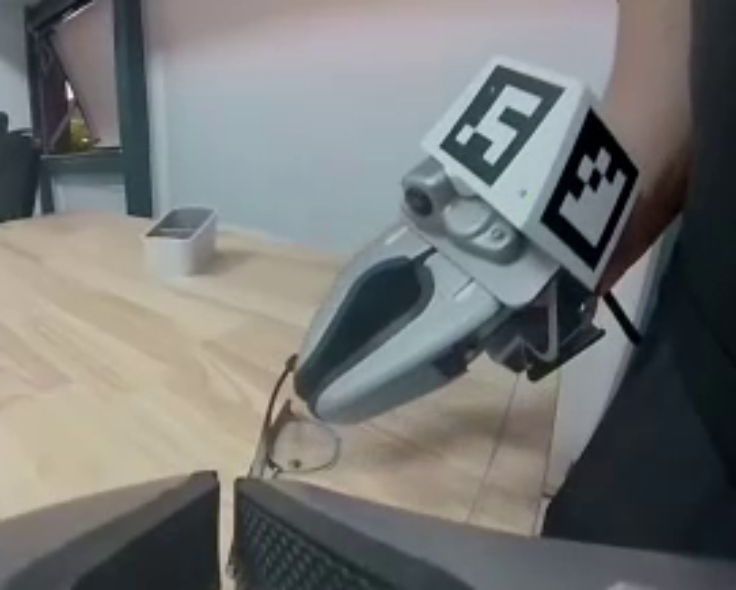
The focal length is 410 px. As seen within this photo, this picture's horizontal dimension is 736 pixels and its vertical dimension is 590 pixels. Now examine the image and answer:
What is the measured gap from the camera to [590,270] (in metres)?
0.189

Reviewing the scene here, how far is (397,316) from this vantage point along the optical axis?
24.9 cm

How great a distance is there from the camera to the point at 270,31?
113.0 centimetres

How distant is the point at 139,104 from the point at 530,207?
5.615 feet

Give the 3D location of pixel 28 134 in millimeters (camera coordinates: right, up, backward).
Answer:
(-1186, 601, -1067)

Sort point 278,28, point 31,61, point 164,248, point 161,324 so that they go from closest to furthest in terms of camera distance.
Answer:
point 161,324
point 164,248
point 278,28
point 31,61

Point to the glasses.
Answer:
(291,441)

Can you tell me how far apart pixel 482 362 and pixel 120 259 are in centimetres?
62.0

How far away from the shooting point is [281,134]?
123.1 centimetres

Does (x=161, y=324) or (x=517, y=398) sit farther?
(x=161, y=324)

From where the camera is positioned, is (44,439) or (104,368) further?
(104,368)

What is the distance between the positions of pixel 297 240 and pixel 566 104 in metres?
1.221

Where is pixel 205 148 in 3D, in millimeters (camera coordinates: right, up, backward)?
(-577, 553, -1372)

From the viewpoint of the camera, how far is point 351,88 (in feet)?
3.623

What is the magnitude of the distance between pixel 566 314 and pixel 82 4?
2309 millimetres

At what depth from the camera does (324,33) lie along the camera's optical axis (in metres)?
1.077

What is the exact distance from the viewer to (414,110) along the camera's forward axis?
1064 millimetres

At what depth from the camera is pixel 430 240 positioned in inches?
8.96
